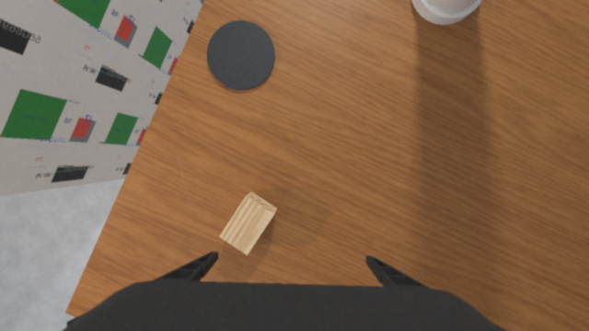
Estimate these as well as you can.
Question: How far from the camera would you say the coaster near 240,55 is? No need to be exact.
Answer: roughly 35 centimetres

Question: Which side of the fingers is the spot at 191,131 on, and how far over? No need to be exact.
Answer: left by 14 centimetres

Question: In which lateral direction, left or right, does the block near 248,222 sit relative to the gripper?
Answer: left

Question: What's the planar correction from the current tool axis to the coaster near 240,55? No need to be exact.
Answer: left by 7 centimetres / up by 20 centimetres

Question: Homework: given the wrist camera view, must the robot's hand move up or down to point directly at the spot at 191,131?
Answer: up

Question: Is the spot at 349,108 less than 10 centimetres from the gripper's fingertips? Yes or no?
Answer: no

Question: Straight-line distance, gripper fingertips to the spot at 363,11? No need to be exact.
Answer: roughly 33 centimetres

